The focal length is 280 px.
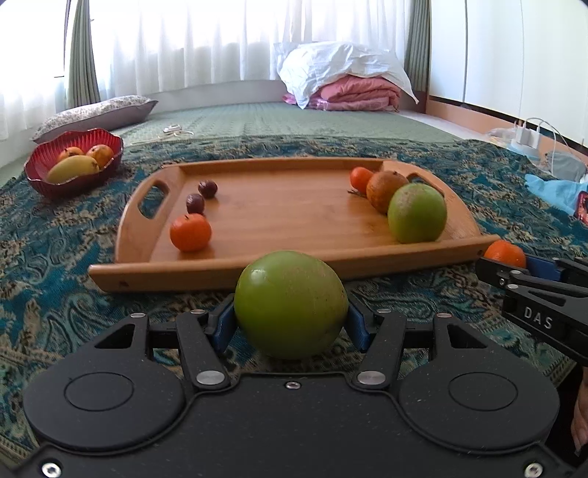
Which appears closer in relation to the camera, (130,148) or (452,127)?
(130,148)

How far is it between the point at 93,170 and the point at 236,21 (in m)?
1.461

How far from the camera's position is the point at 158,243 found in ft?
0.778

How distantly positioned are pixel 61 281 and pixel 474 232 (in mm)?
401

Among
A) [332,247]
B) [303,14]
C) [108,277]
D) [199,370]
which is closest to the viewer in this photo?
[199,370]

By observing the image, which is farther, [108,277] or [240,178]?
[240,178]

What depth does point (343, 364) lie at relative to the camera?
5.68 inches

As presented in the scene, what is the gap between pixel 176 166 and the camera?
0.380 meters

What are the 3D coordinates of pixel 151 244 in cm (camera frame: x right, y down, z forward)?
(-13.0, 1.3, 23.1)

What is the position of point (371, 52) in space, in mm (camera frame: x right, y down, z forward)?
(447, -1002, 1257)

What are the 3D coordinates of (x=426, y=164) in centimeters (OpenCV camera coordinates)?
(28.0, -13.8, 51.2)

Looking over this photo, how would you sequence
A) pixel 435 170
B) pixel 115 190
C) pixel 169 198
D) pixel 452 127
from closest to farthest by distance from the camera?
1. pixel 169 198
2. pixel 115 190
3. pixel 435 170
4. pixel 452 127

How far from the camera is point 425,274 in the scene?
0.218 metres

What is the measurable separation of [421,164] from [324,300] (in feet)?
1.650

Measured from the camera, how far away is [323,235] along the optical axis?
0.257 metres

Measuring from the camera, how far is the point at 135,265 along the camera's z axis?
7.03 inches

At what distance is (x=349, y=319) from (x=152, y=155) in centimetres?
57.5

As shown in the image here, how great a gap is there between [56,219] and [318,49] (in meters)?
1.468

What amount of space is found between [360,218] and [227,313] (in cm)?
20.4

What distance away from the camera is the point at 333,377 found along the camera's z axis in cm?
6.1

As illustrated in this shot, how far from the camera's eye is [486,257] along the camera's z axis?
17.5cm

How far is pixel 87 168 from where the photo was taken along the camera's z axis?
0.365m

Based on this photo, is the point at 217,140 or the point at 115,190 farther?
the point at 217,140
